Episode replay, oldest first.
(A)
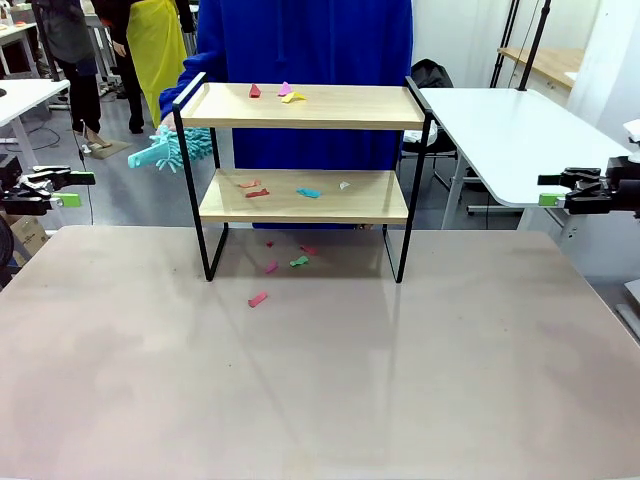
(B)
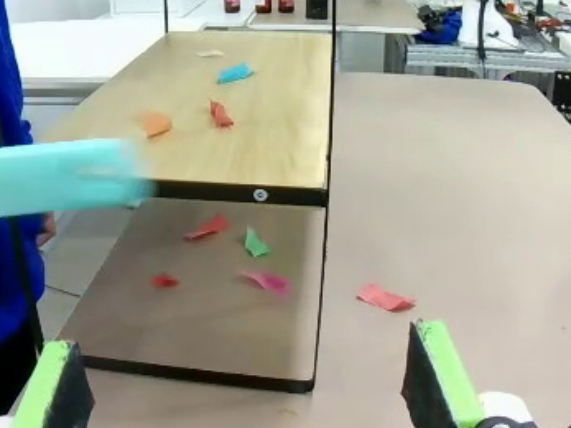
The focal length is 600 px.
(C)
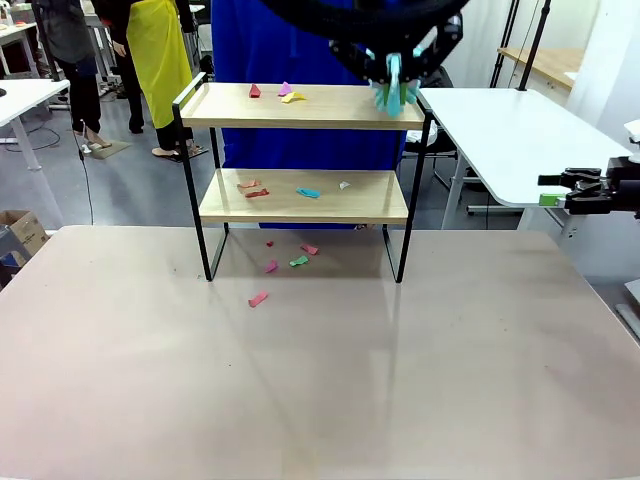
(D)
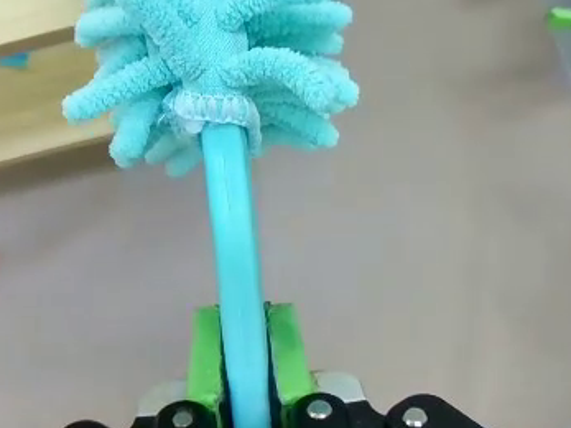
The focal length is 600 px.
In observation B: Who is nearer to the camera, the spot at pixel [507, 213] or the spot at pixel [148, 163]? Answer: the spot at pixel [148, 163]
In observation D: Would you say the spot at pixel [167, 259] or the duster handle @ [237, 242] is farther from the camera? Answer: the spot at pixel [167, 259]
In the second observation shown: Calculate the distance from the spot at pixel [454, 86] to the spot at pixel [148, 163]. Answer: around 835 millimeters
